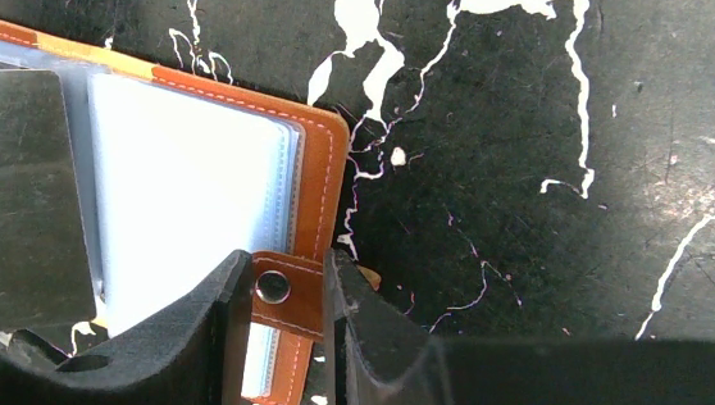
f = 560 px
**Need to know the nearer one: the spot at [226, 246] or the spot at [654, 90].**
the spot at [654, 90]

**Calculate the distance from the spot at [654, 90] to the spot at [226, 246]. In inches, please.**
~4.4 inches

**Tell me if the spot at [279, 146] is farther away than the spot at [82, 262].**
no

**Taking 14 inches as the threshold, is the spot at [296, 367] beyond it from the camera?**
no

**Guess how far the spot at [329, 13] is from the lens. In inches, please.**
~5.1 inches

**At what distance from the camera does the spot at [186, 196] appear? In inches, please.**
~6.1 inches

